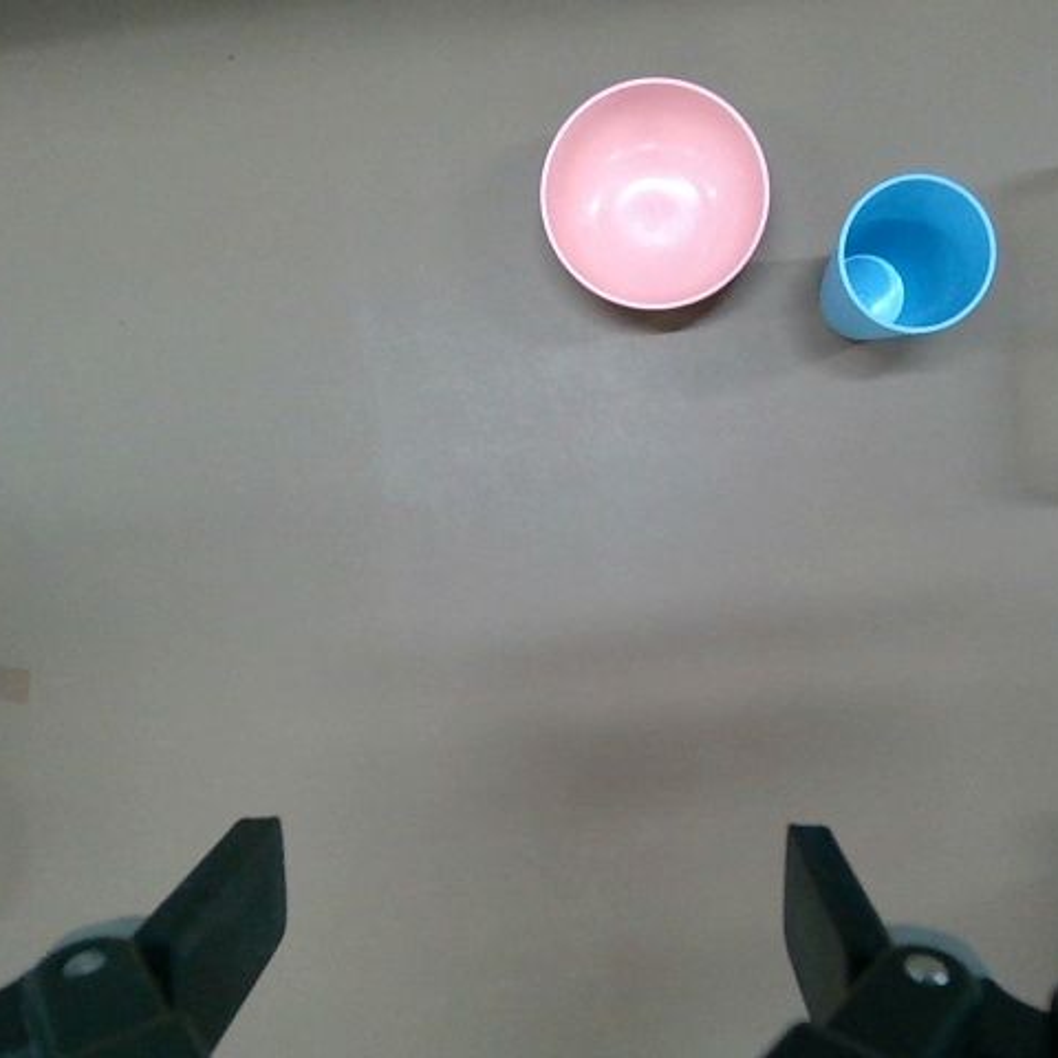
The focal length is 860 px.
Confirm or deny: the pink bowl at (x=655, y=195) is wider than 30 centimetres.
no
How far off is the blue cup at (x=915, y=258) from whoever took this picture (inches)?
20.7 inches
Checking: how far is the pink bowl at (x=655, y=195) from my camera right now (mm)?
547 millimetres
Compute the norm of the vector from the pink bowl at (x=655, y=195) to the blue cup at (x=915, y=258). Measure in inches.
6.6 inches
